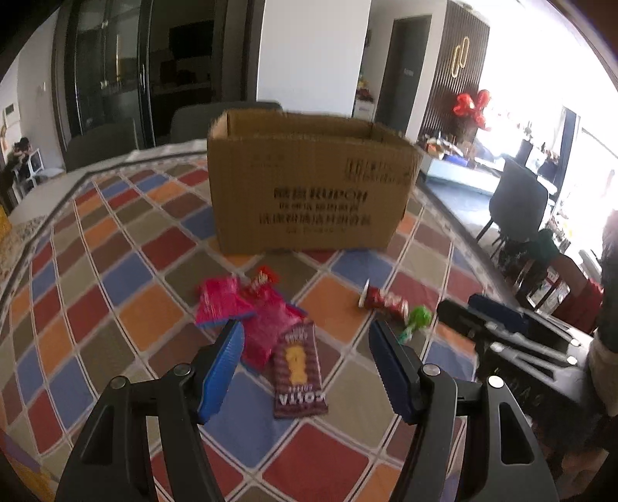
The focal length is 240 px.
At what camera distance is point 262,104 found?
2.050ft

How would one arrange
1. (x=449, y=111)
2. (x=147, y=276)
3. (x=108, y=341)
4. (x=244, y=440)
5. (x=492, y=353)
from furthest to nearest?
(x=449, y=111), (x=147, y=276), (x=108, y=341), (x=244, y=440), (x=492, y=353)

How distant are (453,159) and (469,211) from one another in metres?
0.581

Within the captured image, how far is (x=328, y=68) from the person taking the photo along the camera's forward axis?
3.404 feet

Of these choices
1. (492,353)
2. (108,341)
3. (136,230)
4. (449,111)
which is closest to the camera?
(492,353)

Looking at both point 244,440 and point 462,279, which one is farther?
point 462,279

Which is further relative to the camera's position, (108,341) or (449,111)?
(449,111)

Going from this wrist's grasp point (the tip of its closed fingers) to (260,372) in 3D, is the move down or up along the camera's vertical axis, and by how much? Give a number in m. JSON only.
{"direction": "down", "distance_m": 0.066}

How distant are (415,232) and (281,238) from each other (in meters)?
0.235

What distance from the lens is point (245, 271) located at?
279 mm

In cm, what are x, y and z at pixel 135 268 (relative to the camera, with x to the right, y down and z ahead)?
(-22.8, 0.8, 25.8)

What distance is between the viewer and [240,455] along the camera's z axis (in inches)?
5.58

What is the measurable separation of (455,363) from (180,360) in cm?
29.3

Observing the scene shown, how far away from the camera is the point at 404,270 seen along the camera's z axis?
1.013 feet

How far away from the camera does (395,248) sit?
0.339m

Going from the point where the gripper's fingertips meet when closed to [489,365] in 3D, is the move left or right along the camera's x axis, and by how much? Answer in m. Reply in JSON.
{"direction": "right", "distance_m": 0.085}

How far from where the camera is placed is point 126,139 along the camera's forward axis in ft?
1.959

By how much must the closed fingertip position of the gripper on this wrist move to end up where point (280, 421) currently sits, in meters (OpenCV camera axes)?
(-0.021, 0.100, 0.038)

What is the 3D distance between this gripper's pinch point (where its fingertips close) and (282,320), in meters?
0.087

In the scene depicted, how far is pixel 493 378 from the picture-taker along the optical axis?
60 millimetres

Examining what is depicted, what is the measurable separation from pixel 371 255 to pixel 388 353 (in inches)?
9.78

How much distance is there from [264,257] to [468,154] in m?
2.815

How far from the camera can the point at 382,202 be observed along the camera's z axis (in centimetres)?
26.3

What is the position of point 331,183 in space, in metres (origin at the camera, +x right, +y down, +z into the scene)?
(0.026, -0.082, 0.237)

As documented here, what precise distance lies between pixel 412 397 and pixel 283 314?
0.166 meters

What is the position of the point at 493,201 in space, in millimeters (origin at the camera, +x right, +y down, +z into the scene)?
(1169, -380, 1102)

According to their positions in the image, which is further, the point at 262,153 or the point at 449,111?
the point at 449,111
